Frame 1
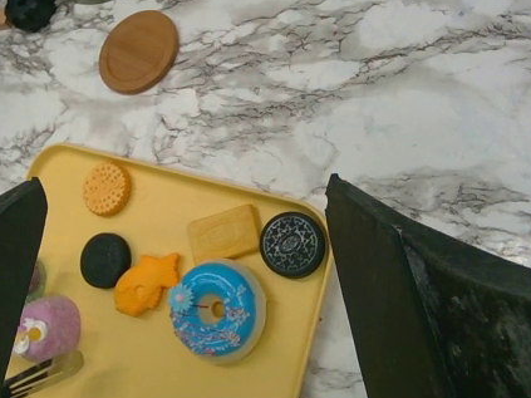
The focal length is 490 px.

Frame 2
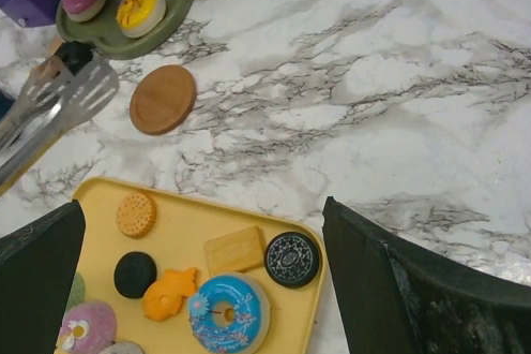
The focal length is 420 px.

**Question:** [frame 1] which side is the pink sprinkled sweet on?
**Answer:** left

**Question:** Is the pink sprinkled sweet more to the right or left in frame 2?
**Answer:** left

